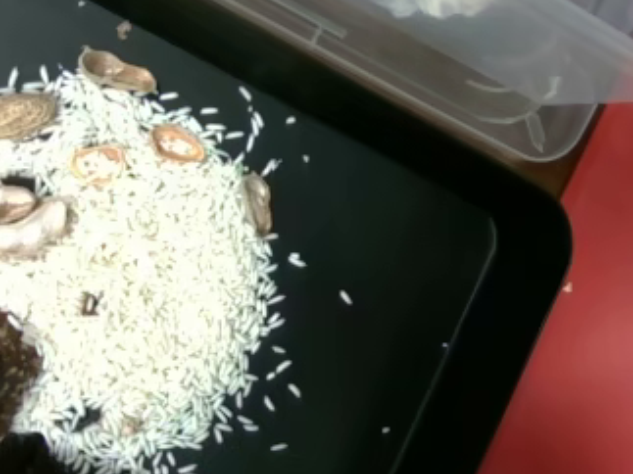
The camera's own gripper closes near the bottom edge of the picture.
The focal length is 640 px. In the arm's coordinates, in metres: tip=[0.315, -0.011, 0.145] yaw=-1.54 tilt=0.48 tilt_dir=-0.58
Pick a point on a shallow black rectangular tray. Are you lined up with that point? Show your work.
Shallow black rectangular tray: at (422, 232)
Where the gripper would land: (251, 305)
Offset right in the image ~ 0.069 m
Offset up in the image ~ 0.027 m
Image right, in the arm's axes = (cos(yaw), sin(yaw)) = (cos(-1.54), sin(-1.54)) = (0.031, -1.000)
Image up, in the arm's axes = (-sin(yaw), cos(yaw)) = (1.000, 0.031)
Move = offset right * image right + offset up * image up = 0.069 * (0.031, -1.000) + 0.027 * (1.000, 0.031) = (0.029, -0.068) m
Target = tip + move = (0.315, -0.011) + (0.029, -0.068) = (0.344, -0.079) m
Distance to move = sqrt(0.029**2 + (-0.068)**2) = 0.074 m
Lined up (within 0.02 m)? 0.074 >= 0.02, so no
